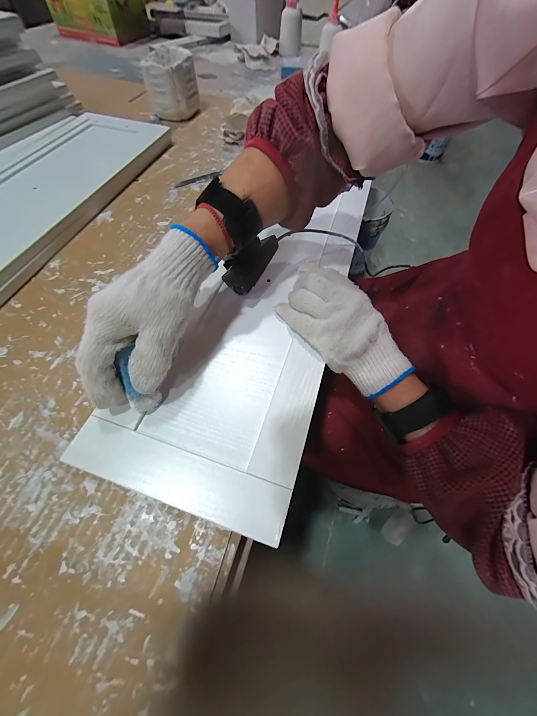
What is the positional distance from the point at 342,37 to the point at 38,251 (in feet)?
1.242

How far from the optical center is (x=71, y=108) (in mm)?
541

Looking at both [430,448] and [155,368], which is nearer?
[155,368]

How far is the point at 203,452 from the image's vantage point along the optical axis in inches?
8.77

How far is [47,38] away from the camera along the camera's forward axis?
3.046ft

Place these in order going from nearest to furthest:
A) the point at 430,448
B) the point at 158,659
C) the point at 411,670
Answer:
the point at 158,659, the point at 430,448, the point at 411,670

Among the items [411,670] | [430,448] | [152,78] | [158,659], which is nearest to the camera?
[158,659]

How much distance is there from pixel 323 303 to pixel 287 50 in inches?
43.91

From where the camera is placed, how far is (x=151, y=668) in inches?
6.50

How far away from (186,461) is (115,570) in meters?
0.081

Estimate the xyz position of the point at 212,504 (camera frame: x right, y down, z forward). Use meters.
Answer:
(-0.042, 0.109, 0.201)

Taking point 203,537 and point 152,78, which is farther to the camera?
point 152,78

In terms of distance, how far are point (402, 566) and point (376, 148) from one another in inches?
40.83

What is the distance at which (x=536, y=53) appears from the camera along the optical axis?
0.153 meters

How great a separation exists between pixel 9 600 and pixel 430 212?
2103 mm

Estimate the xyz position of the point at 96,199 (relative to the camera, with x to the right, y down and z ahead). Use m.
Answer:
(-0.250, -0.231, 0.389)

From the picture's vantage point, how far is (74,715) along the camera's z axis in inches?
6.07

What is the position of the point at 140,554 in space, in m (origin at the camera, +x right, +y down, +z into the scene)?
(-0.092, 0.141, 0.193)

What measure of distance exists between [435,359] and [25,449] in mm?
397

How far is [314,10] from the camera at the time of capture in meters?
1.620

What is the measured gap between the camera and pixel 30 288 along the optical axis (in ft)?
1.037

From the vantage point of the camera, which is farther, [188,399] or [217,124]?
[217,124]

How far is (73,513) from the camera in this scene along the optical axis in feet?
0.667
